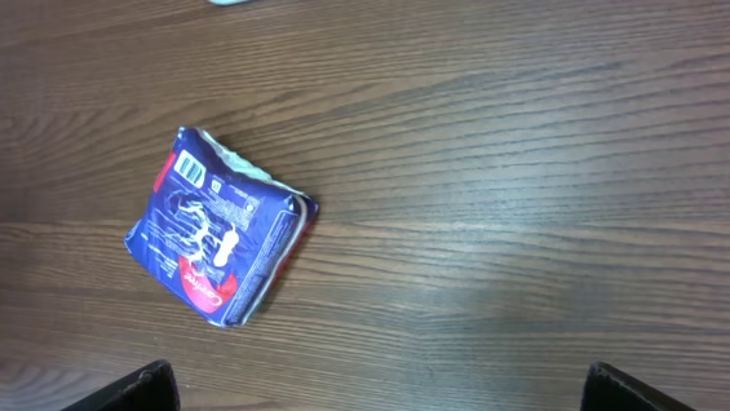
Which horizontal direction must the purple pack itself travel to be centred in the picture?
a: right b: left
a

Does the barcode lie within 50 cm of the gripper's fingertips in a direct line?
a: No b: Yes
b

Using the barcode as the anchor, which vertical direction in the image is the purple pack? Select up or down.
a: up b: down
b

